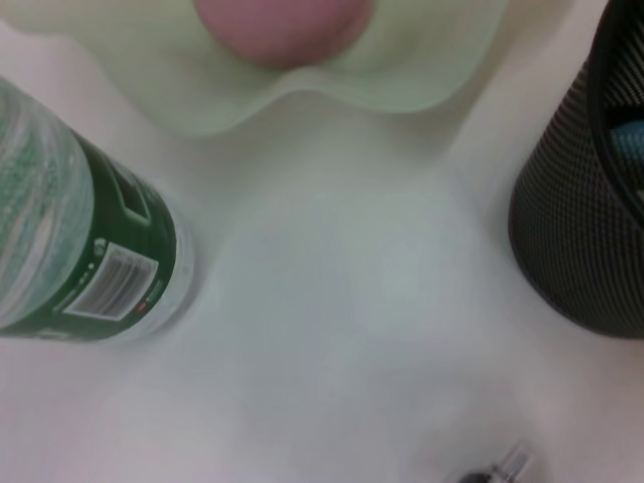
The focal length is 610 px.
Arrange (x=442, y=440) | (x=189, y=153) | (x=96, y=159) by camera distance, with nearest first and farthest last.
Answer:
(x=96, y=159)
(x=442, y=440)
(x=189, y=153)

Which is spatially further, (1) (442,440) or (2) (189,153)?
(2) (189,153)

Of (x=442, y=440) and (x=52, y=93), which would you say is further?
(x=52, y=93)

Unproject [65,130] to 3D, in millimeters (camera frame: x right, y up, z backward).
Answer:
(-62, 27, -146)

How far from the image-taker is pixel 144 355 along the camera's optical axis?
0.723 feet

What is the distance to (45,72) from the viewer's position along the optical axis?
0.25 meters

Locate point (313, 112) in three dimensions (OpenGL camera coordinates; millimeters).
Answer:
(-6, 50, -232)

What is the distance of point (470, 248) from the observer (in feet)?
0.70

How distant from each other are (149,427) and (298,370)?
5.6 cm

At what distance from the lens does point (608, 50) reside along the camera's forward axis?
119 millimetres

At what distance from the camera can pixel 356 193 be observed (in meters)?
0.22

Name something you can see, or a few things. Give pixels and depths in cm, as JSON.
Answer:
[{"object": "bottle", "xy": [81, 252], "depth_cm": 14.5}]

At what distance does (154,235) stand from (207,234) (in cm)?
4.7

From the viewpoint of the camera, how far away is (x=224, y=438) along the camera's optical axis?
0.21 metres

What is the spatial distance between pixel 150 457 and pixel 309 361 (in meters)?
0.06

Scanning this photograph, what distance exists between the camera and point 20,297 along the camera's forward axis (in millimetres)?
136

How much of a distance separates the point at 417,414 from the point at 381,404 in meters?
0.01

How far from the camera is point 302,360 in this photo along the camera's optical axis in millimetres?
213
